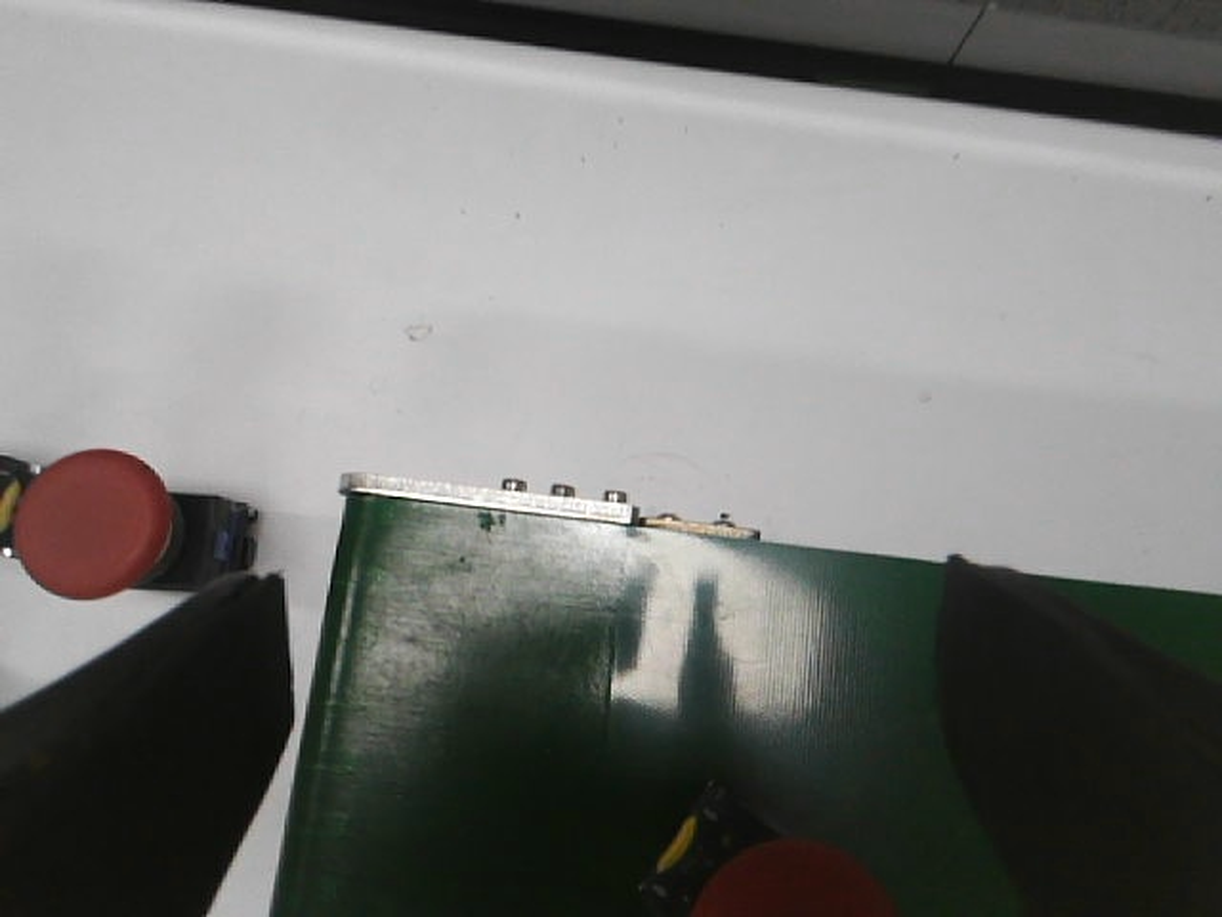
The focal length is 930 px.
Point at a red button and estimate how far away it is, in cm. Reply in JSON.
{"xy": [96, 516], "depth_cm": 23.7}
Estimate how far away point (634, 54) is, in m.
0.363
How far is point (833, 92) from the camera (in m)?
0.363
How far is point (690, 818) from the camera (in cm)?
23.1
